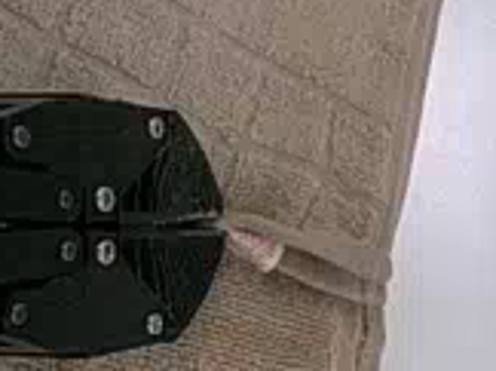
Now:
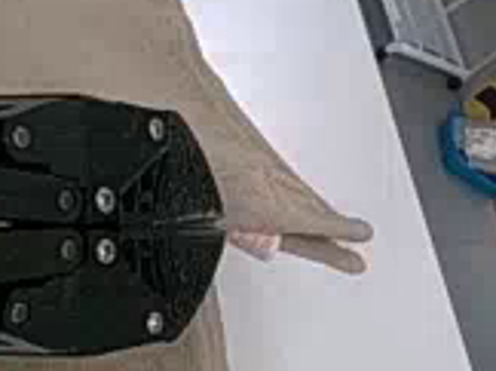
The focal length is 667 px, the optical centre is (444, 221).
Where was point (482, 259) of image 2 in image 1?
out of view
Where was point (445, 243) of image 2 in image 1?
out of view
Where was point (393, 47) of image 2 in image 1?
out of view
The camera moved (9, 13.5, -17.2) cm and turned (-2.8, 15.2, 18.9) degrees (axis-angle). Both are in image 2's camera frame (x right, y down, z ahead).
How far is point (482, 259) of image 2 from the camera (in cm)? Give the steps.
Match in image 1: out of view, so can't triangulate
Estimated depth ≈ 216.8 cm
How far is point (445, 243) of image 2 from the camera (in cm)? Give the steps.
Match in image 1: out of view, so can't triangulate
Estimated depth ≈ 205.1 cm
